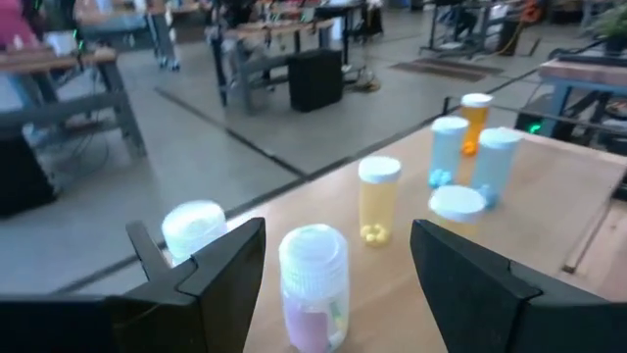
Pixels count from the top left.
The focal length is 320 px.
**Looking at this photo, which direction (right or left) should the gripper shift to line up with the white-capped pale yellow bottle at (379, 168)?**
right

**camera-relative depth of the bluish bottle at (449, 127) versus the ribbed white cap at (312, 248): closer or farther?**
farther

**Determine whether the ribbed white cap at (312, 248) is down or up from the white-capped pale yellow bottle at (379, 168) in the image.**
down

